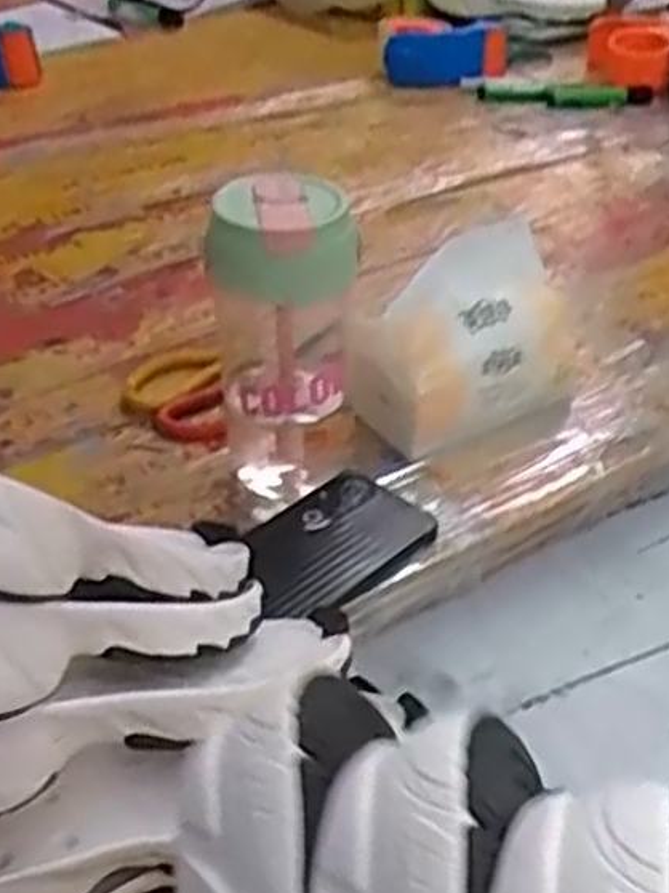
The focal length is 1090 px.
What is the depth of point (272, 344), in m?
0.633
